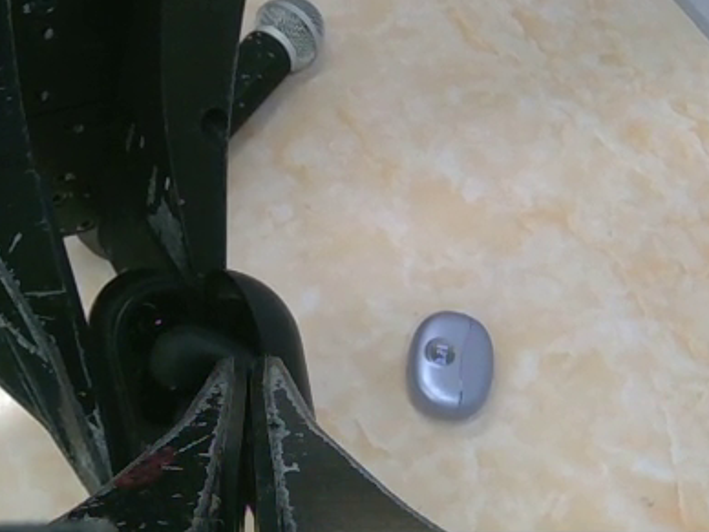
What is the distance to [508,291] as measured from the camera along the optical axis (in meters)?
0.511

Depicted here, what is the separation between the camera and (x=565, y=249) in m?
0.533

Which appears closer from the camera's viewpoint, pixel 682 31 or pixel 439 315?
pixel 439 315

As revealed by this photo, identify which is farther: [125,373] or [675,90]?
[675,90]

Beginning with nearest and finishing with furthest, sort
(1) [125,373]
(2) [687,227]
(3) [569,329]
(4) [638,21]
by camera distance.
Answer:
(1) [125,373] < (3) [569,329] < (2) [687,227] < (4) [638,21]

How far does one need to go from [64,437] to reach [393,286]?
33.8cm

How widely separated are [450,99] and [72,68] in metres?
0.441

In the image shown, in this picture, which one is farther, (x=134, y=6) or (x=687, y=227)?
(x=687, y=227)

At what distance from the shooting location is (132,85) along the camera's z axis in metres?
0.173

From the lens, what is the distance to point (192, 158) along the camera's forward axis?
0.173 metres

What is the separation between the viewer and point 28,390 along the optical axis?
0.181 meters

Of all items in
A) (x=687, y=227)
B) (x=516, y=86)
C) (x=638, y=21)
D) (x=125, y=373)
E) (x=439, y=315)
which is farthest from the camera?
(x=638, y=21)

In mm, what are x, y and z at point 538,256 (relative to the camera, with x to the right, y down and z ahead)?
(117, -6, 528)

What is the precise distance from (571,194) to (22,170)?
0.460 metres

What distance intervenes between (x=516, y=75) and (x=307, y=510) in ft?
1.854

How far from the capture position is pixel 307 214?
515mm

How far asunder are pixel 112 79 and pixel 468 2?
50.9 cm

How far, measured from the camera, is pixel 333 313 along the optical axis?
0.483 metres

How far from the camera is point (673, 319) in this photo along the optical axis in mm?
520

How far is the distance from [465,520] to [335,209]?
0.207 m

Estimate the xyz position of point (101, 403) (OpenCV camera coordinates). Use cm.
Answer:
(-5.4, 2.9, 16.2)

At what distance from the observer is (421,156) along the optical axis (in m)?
0.553

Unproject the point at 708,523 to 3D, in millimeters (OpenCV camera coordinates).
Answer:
(194, 143, 457)
